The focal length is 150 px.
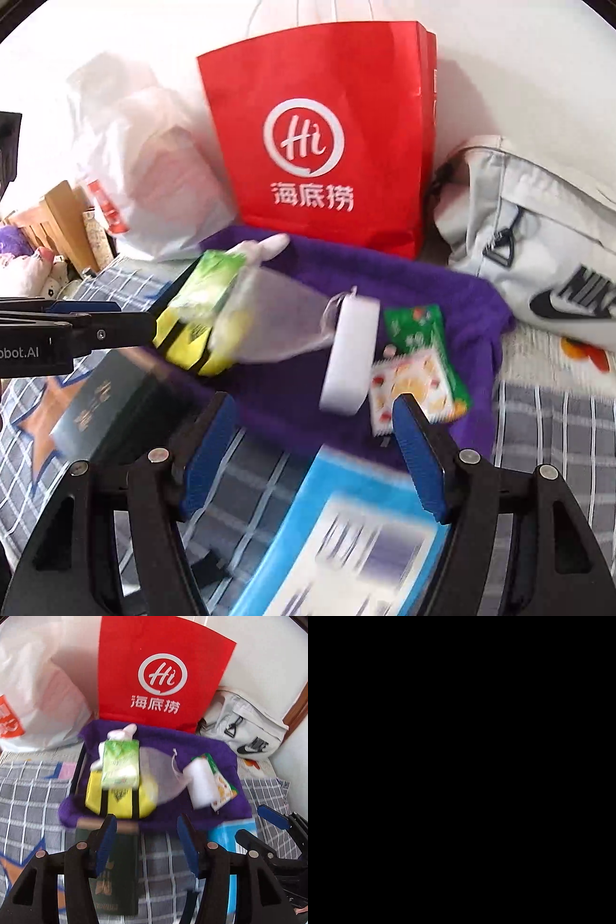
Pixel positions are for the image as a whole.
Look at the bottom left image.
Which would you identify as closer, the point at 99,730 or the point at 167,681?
the point at 167,681

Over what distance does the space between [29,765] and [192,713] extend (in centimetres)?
36.1

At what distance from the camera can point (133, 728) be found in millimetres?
286

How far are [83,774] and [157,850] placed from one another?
179mm

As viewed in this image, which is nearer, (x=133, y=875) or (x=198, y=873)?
(x=198, y=873)

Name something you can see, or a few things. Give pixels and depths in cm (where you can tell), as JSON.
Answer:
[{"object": "sheer white mesh drawstring bag", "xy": [161, 770]}, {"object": "white sponge block", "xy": [201, 782], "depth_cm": 24.2}, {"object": "white plush toy", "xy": [123, 732], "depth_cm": 25.0}, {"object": "dark green booklet", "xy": [116, 883], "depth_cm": 11.8}, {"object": "grey checked cloth", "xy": [19, 796]}, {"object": "white plastic carrier bag", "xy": [31, 694]}]

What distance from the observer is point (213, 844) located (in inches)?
2.91

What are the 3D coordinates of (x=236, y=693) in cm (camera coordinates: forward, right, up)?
(26.2, 19.0, 18.0)

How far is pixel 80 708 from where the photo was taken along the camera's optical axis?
0.243 meters

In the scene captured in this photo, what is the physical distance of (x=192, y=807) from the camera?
0.259 meters

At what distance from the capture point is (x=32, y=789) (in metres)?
0.199

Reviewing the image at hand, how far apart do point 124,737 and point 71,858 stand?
8.33 inches

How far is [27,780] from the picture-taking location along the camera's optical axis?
0.203m

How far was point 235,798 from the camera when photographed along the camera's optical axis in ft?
0.906

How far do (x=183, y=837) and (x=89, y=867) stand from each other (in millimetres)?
68

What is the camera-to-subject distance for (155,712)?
11.16 inches

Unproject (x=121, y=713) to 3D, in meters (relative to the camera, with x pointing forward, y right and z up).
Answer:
(0.280, -0.066, 0.118)

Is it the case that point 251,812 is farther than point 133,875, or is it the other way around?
point 251,812
